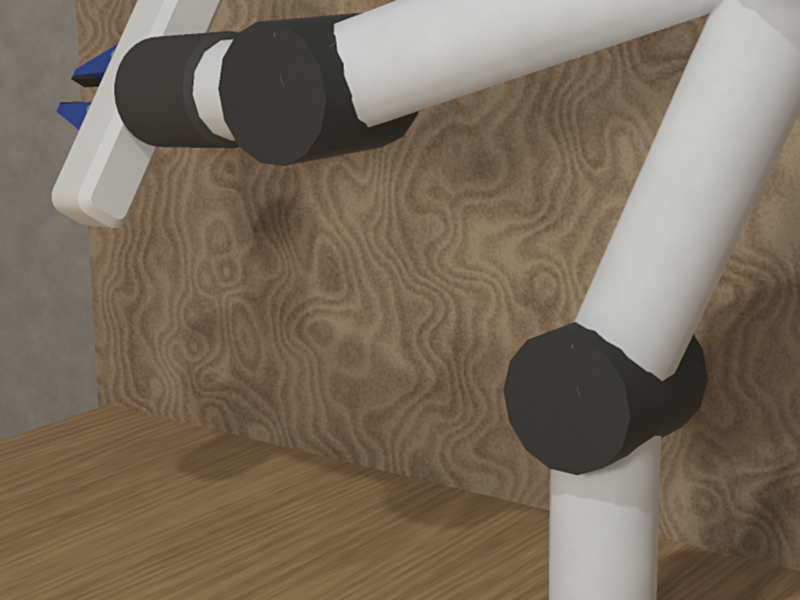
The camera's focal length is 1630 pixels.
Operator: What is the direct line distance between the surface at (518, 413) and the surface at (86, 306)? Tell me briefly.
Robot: Somewhere around 123.5 in.
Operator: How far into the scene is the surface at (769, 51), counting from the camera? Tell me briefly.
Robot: That's 25.5 in.
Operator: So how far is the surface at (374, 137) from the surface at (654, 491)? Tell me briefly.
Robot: Roughly 8.3 in in a straight line.
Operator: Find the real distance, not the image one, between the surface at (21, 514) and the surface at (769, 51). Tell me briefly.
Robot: ~23.3 in
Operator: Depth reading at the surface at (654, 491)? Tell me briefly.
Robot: It's about 29.5 in away.
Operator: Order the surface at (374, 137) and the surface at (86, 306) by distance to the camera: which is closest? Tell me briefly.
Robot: The surface at (374, 137) is in front.
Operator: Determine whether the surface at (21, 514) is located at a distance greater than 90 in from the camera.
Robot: no
